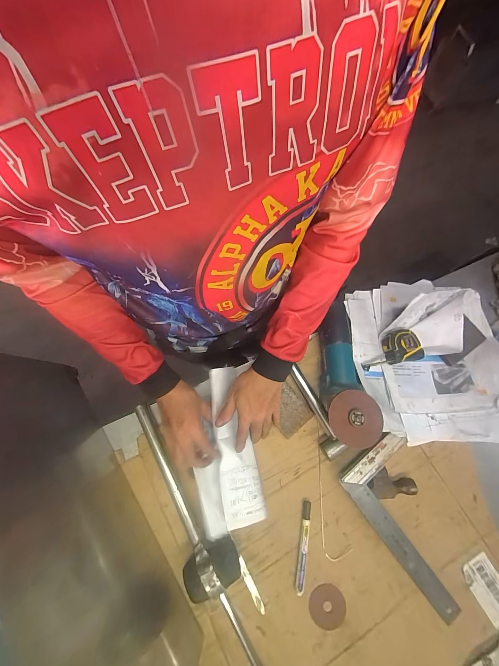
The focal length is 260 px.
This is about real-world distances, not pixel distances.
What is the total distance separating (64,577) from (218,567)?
0.252 meters

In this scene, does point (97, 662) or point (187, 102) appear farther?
point (97, 662)

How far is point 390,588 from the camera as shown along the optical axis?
45.8cm

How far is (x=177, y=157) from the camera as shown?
6.05 inches

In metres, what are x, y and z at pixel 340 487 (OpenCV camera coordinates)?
(0.175, 0.296, 0.495)

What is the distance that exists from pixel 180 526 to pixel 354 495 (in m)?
0.325

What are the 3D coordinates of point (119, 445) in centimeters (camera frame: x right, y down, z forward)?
(-25.8, 22.3, 51.3)

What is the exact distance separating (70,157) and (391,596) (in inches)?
28.73

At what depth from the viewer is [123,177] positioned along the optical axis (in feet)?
0.503

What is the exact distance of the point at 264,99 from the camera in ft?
0.463

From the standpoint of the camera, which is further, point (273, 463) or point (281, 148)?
point (273, 463)

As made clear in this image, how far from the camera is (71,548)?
44.5 centimetres

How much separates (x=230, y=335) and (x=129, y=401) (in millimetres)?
1501

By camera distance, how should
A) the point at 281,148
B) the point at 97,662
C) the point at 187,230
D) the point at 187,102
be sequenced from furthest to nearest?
the point at 97,662 → the point at 187,230 → the point at 281,148 → the point at 187,102

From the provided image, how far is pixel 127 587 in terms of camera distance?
0.419 metres

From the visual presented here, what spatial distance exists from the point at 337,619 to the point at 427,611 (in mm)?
158

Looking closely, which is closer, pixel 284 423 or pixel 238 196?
pixel 238 196

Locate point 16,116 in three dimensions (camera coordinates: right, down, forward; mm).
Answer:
(-108, -101, 120)

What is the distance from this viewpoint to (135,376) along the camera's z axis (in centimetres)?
41.3

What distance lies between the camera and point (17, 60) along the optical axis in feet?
0.356

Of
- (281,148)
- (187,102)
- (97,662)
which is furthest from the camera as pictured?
(97,662)

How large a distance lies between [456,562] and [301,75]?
0.737 meters

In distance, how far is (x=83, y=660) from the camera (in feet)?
1.354
